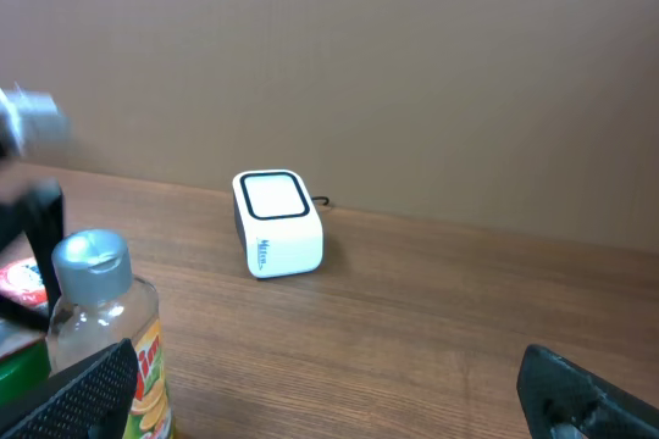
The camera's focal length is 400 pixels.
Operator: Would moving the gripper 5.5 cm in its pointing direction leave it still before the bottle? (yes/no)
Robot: Yes.
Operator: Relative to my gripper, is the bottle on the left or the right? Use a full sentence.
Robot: Aligning the TCP with the bottle requires a shift to the left.
